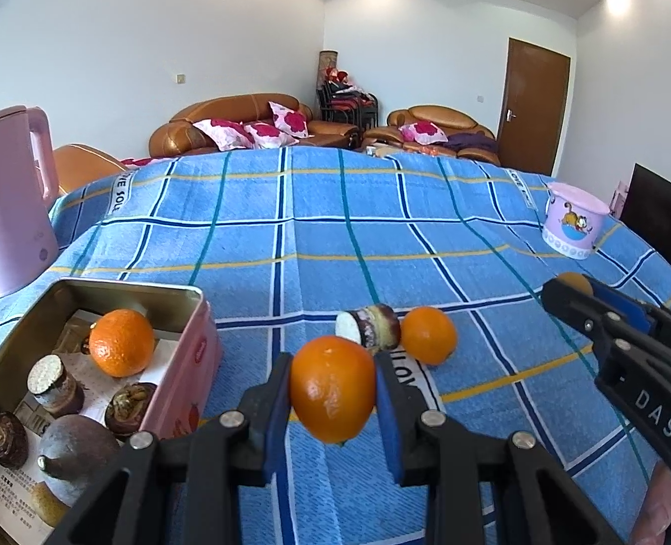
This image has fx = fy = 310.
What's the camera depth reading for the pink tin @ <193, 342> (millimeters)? 145mm.
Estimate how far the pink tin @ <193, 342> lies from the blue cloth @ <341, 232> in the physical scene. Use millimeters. 220mm.
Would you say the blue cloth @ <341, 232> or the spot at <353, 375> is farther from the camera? The blue cloth @ <341, 232>.
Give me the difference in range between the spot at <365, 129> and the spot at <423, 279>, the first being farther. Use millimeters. 3348mm.
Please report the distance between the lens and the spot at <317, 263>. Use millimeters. 275mm.
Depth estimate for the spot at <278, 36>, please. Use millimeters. 2802mm.
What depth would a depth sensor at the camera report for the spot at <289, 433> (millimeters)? 143mm.
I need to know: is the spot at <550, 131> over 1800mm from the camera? Yes.
